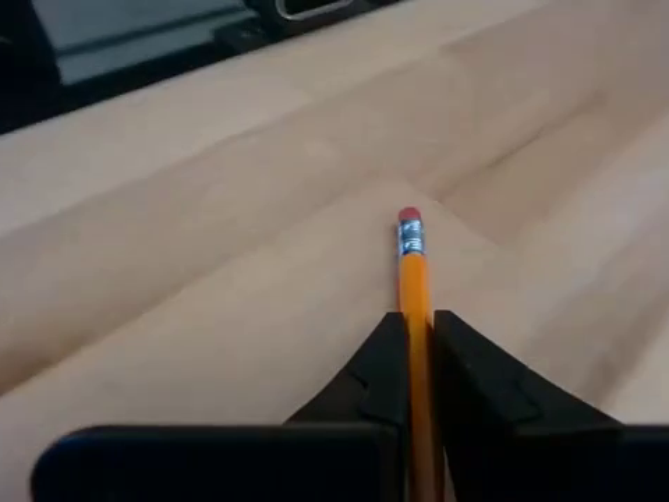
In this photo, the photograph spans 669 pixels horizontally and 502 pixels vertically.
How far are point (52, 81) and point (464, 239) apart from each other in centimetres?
16.3

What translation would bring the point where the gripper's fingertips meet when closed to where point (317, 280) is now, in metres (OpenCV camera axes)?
(-0.024, -0.011, 0.016)

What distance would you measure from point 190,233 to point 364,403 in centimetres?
8.8

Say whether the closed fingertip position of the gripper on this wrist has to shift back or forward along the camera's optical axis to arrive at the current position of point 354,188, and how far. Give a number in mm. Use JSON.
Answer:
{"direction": "forward", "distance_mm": 39}

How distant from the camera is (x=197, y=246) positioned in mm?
130

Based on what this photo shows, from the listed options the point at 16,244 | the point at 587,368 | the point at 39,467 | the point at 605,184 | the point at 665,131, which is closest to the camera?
the point at 39,467

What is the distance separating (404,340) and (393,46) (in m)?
0.163

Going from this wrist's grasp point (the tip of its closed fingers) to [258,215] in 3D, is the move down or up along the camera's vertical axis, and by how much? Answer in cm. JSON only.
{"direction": "up", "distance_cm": 3.0}

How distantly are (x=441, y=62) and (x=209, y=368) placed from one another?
6.42 inches

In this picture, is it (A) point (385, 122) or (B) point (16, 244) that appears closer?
(B) point (16, 244)

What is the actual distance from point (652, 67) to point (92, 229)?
0.249m

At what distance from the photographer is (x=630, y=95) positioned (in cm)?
18.9

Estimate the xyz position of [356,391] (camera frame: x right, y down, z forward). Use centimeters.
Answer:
(0.3, 2.1, 6.6)

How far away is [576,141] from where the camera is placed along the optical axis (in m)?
0.167

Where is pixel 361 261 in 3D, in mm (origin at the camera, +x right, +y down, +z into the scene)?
(8, 3, 128)

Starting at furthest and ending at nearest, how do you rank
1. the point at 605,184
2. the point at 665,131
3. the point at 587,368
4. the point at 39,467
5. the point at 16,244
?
the point at 665,131
the point at 605,184
the point at 16,244
the point at 587,368
the point at 39,467

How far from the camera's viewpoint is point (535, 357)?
110 millimetres

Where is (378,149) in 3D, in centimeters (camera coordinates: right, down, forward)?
(1.6, -3.6, 15.9)

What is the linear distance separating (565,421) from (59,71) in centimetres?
20.6

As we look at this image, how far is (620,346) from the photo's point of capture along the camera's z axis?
0.369ft

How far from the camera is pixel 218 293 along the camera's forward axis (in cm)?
12.0

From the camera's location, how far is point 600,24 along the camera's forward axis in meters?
0.232

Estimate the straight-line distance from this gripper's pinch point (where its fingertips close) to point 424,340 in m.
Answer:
0.003

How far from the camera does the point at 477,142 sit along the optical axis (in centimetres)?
16.4

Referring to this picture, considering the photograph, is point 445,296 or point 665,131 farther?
point 665,131

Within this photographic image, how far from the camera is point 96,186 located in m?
0.144

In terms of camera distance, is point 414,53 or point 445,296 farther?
point 414,53
